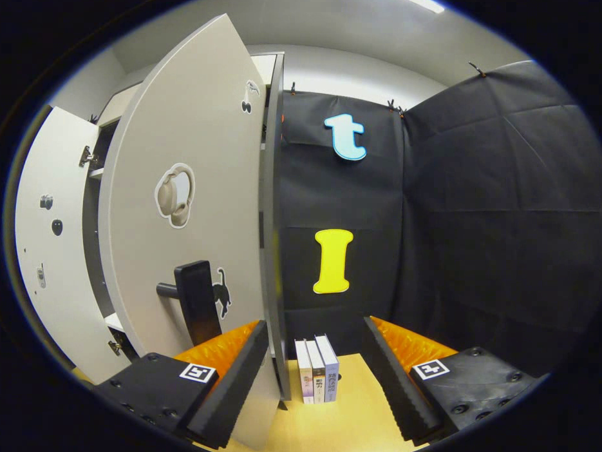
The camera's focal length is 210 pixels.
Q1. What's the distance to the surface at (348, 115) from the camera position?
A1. Depth: 35 in.

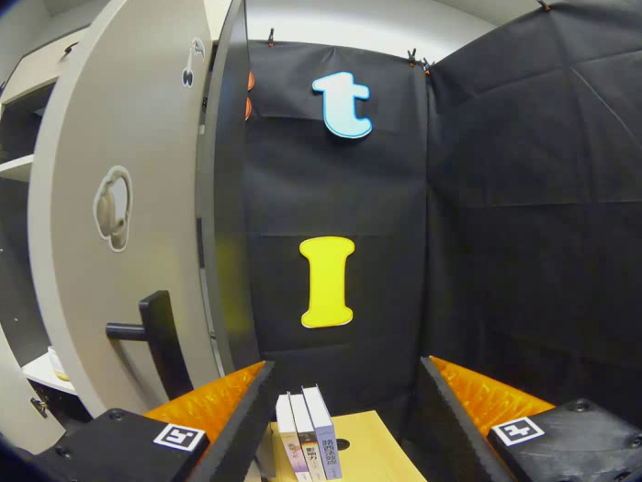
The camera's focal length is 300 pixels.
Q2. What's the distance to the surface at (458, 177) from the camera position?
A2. Depth: 32 in.

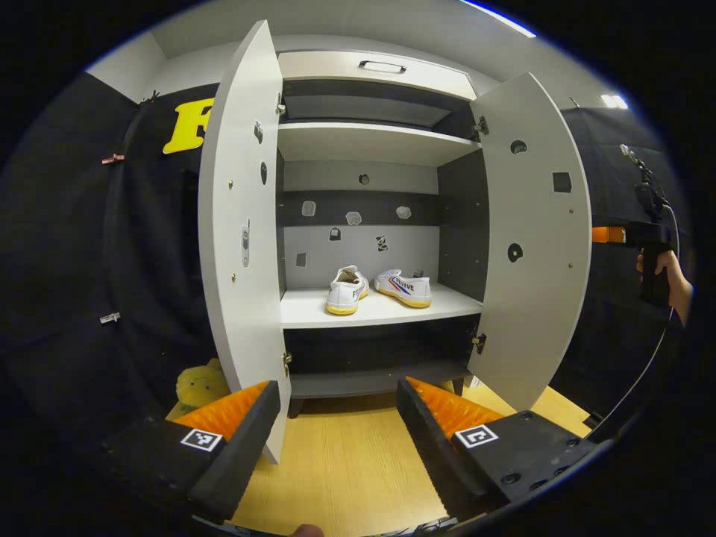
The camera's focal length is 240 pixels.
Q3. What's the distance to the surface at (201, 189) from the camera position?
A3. Depth: 6 in.

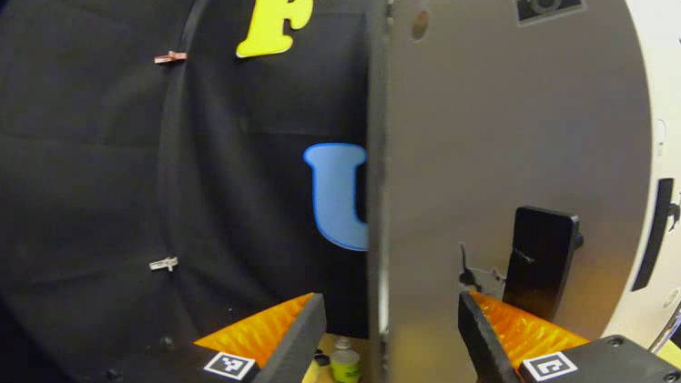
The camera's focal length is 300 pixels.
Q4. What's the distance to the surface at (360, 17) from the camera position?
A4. Depth: 25 in.

